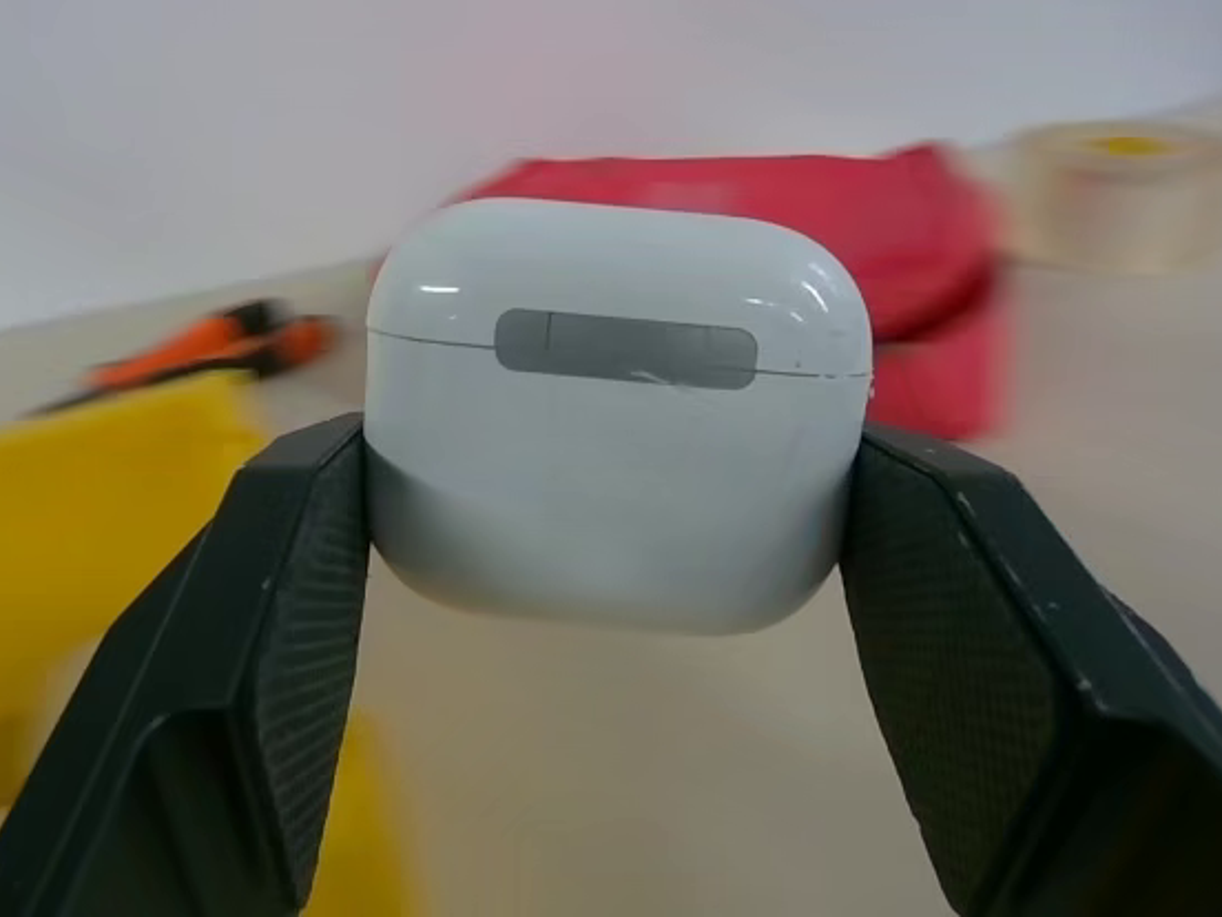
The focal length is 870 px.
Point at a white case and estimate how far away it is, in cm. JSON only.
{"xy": [620, 410], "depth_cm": 8.6}
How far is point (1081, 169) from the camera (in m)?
0.407
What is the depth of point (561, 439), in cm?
8.7
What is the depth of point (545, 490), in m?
0.088
